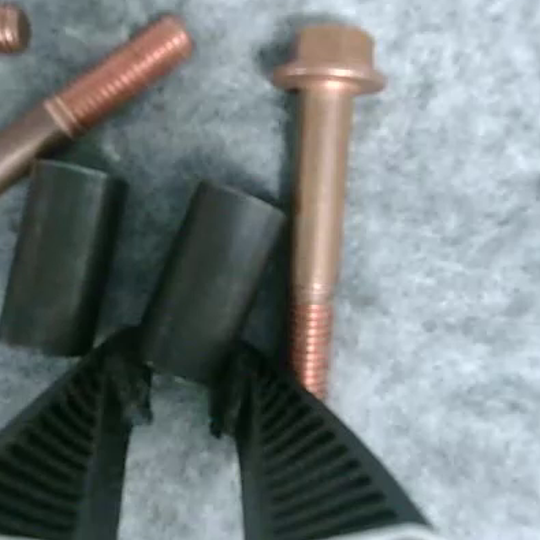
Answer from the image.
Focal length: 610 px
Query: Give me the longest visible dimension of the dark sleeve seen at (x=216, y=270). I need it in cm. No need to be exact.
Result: 3
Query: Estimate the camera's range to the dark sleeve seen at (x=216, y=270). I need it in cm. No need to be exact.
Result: 11
